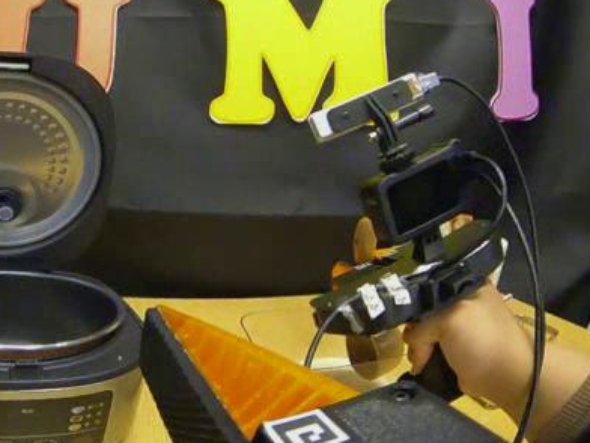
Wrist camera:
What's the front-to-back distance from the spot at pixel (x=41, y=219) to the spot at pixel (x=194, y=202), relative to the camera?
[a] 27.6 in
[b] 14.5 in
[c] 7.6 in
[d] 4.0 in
[b]
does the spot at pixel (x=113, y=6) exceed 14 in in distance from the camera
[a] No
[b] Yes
[b]
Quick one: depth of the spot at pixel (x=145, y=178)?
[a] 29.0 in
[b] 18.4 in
[a]
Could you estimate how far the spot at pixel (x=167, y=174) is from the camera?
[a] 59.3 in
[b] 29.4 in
[b]
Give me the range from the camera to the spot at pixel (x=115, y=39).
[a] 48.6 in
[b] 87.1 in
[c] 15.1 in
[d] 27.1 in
[d]
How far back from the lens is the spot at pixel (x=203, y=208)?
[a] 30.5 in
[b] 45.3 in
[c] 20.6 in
[a]
